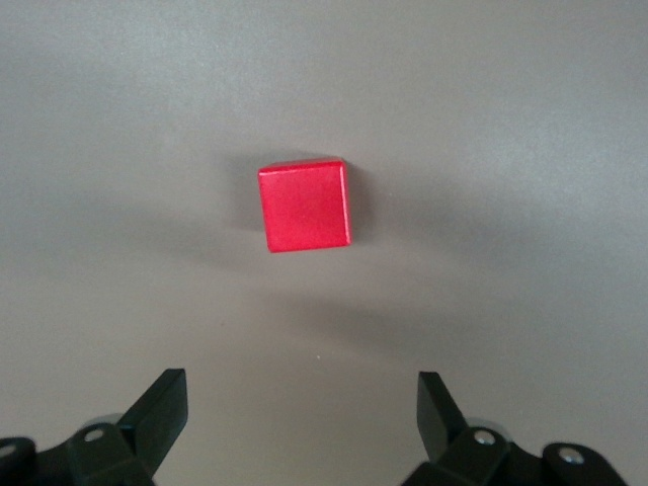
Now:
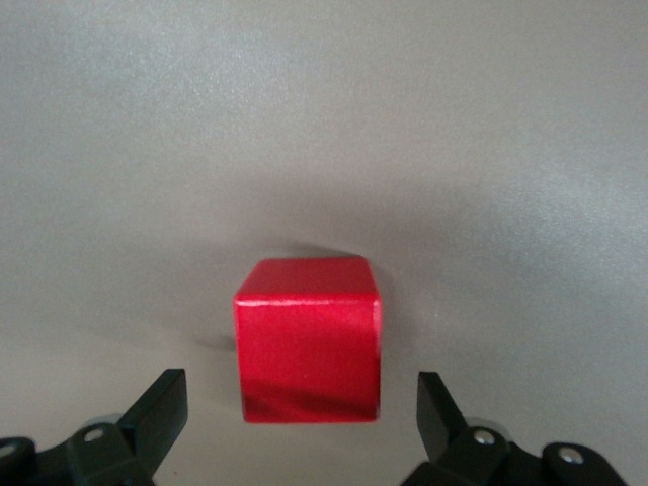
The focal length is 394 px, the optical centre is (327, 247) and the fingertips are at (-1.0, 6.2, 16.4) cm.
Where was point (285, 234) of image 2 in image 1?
[285, 142]
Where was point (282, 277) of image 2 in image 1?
[286, 163]
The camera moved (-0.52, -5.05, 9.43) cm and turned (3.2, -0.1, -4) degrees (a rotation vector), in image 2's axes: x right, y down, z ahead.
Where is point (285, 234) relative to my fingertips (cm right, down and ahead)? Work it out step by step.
Match in image 1: (285, 142)
Lens distortion: small
Corrected for the turn = (285, 142) rotated by (-3.2, 0.1, 4) degrees = (293, 163)
Parallax in y = 163 - 234 = -71 px
Pixels from centre = 163 - 247 = -84 px
Depth = (focal length * move down - pixels from centre * move ahead) / parallax = (394 * (-5.05) - (-84) * 9.43) / (-71) = (-1989.7 - (-792.12)) / (-71) = -1197.58 / (-71) = 16.9 cm
Right of the camera = (x - centre x) * depth / focal length = (285 - 327) * 16.9 / 394 = -1.8 cm
Down from the camera = (y - centre y) * depth / focal length = (234 - 247) * 16.9 / 394 = -0.6 cm
From the fingertips = (right, down, depth) - fingertips = (-1.8, -0.6, 16.9) - (-1.0, 6.2, 16.4) = (-0.8, -6.8, 0.5) cm
Between the fingers? no
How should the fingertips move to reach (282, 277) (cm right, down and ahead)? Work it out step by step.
Match in image 1: (286, 163)
Lens distortion: small
Corrected for the turn = (286, 163) rotated by (-3.2, 0.1, 4) degrees = (292, 183)
Parallax in y = 183 - 277 = -94 px
Pixels from centre = 183 - 247 = -64 px
Depth = (focal length * move down - pixels from centre * move ahead) / parallax = (394 * (-5.05) - (-64) * 9.43) / (-94) = (-1989.7 - (-603.52)) / (-94) = -1386.18 / (-94) = 14.7 cm
Right of the camera = (x - centre x) * depth / focal length = (282 - 327) * 14.7 / 394 = -1.7 cm
Down from the camera = (y - centre y) * depth / focal length = (277 - 247) * 14.7 / 394 = 1.1 cm
From the fingertips = (right, down, depth) - fingertips = (-1.7, 1.1, 14.7) - (-1.0, 6.2, 16.4) = (-0.7, -5.1, -1.7) cm
Between the fingers? no
